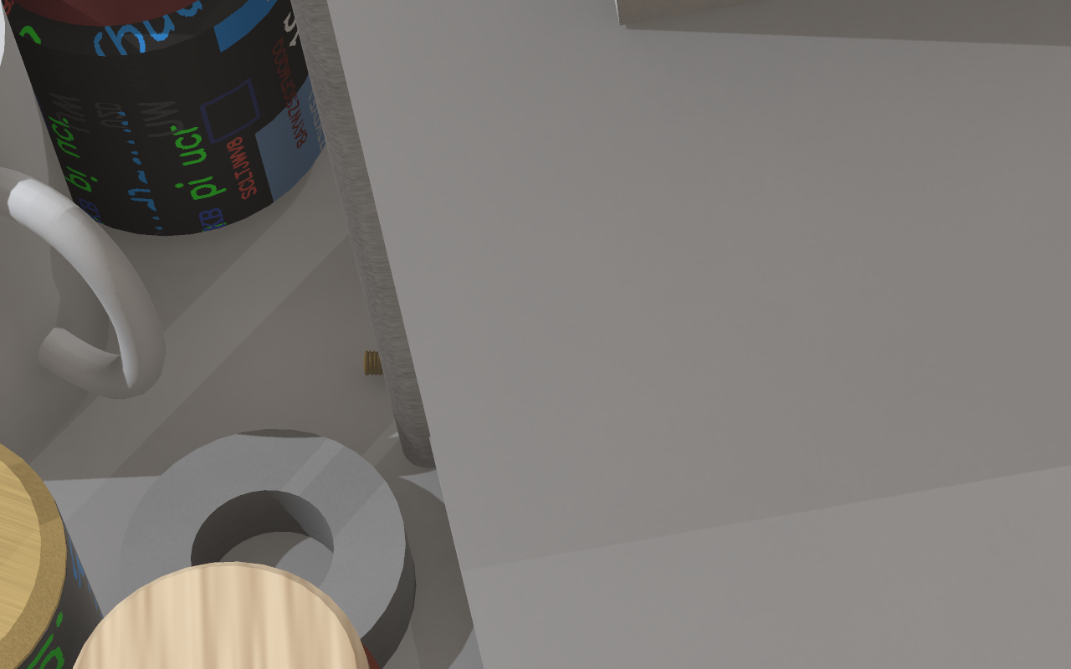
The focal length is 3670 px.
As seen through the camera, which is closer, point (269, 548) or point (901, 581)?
point (901, 581)

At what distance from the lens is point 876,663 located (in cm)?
47.1

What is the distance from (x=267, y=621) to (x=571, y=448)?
21.0 cm

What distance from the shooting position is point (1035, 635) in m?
0.471

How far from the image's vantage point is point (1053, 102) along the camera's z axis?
1.690ft

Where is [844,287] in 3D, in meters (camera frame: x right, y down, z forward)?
(0.042, -0.006, 0.502)

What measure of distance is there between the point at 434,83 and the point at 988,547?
0.109 meters

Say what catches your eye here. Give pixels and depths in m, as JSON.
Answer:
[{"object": "mug", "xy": [50, 291], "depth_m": 0.826}]

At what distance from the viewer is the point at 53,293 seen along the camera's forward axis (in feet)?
2.714

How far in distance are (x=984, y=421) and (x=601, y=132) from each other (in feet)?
0.235

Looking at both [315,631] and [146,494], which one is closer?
[315,631]

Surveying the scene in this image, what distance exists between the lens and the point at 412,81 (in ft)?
1.732

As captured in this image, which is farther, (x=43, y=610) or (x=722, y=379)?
(x=43, y=610)

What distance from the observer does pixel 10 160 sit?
787 mm

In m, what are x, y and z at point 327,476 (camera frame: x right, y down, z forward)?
(-0.046, 0.032, 0.822)

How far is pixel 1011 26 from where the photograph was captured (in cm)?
52.3

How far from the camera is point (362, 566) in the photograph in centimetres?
80.8

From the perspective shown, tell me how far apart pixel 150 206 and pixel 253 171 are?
26 millimetres
